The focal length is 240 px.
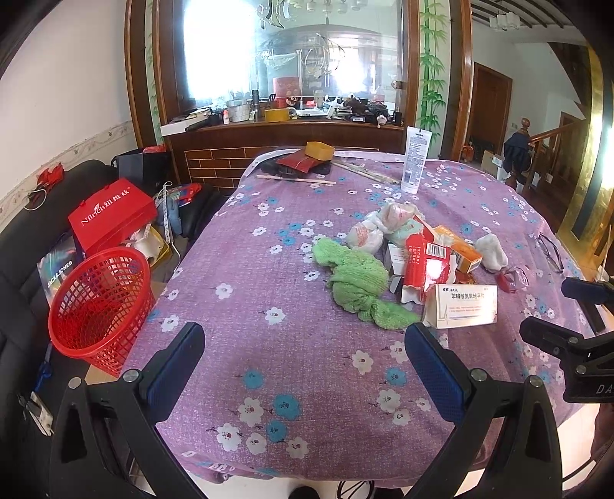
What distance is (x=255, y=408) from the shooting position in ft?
0.579

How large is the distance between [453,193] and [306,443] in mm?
659

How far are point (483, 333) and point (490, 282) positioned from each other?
0.114 metres

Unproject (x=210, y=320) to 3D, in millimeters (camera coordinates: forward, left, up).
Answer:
(257, 113, -77)

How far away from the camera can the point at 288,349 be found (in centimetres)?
23.4

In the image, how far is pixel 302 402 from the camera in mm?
184

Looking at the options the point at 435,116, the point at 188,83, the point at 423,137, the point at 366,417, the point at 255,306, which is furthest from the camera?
the point at 188,83

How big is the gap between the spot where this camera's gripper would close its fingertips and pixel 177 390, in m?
0.080

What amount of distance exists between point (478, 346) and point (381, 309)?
139mm

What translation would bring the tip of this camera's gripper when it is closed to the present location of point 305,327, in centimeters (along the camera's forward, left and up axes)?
(12.5, 0.0, -4.6)

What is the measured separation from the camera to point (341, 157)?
27.15 inches

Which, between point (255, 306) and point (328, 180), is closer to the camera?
point (255, 306)

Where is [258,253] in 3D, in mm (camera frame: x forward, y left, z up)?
(354, 72, 4)

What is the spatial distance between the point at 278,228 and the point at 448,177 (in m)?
0.615

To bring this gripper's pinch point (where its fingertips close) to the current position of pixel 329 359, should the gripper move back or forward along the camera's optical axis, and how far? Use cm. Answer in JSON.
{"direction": "forward", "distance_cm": 9.2}

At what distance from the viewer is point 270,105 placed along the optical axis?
93.4 centimetres

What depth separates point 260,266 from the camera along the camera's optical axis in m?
0.331

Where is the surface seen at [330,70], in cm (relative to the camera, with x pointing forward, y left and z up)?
(110.0, -15.2, 112.3)

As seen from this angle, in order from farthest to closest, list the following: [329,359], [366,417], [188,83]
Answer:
[188,83] > [329,359] > [366,417]

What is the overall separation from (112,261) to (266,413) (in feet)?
1.171

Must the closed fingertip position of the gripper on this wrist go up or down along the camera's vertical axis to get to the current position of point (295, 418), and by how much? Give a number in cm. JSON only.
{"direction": "down", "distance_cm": 10.7}

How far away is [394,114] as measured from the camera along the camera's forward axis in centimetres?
84.1

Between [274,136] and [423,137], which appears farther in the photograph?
[274,136]

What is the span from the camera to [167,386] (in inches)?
2.57

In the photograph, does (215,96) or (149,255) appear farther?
(215,96)

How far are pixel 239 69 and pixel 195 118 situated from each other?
0.424 meters

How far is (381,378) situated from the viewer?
0.203m
